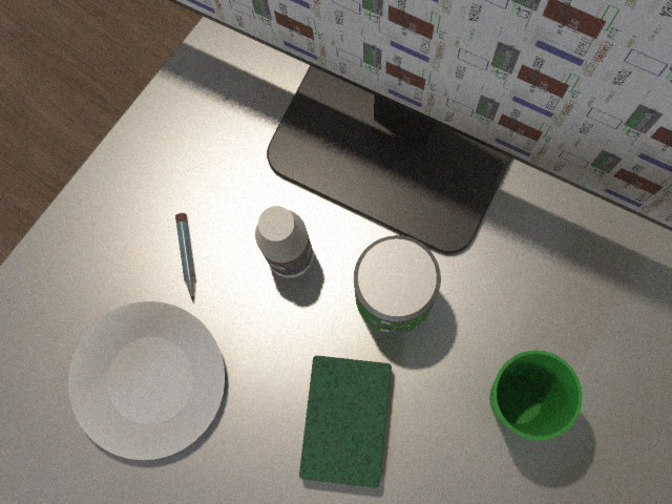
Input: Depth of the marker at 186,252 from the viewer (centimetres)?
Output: 90.6cm
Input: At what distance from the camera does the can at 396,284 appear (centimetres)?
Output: 79.3cm
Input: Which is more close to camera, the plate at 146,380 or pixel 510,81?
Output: Pixel 510,81
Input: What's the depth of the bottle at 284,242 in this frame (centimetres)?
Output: 78.4cm
